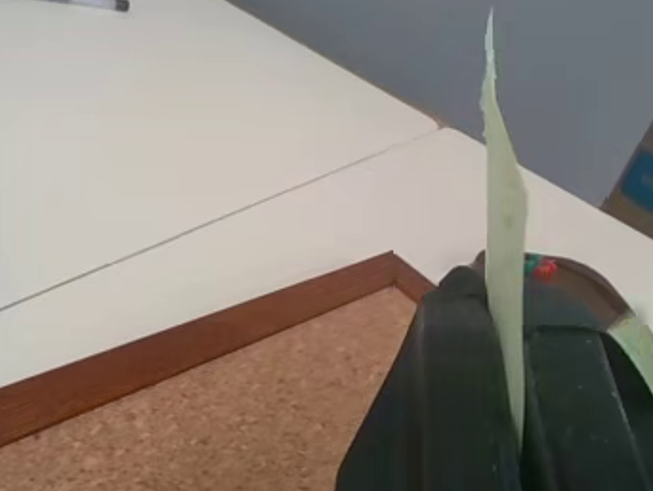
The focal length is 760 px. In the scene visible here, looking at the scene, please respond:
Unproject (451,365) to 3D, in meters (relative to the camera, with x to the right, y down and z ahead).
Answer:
(0.011, 0.011, 0.067)

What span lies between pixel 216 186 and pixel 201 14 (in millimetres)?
280

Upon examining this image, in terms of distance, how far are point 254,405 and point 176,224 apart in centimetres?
11.6

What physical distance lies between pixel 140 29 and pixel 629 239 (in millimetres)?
366

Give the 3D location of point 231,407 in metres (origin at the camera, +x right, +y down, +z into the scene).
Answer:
(-0.029, 0.051, 0.243)

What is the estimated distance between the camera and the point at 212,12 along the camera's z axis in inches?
24.51

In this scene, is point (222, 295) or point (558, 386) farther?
point (222, 295)

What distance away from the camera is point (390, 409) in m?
0.068

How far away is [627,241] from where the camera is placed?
19.83 inches

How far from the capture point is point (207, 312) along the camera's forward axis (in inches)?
11.48

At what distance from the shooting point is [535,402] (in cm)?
6.4

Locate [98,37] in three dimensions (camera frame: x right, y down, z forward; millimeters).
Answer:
(-142, -131, 494)

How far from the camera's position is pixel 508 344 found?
0.070m

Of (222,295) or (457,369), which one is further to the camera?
(222,295)

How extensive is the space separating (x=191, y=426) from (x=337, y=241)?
15.5 centimetres

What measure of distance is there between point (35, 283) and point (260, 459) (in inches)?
4.22

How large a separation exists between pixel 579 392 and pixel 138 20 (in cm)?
52.9

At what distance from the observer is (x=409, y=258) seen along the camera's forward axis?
37.7 cm

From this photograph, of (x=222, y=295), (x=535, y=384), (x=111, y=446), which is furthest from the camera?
(x=222, y=295)

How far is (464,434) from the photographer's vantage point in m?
0.060

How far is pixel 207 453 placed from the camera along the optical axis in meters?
0.224

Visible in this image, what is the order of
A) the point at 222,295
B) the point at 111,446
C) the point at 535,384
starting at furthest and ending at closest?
the point at 222,295, the point at 111,446, the point at 535,384
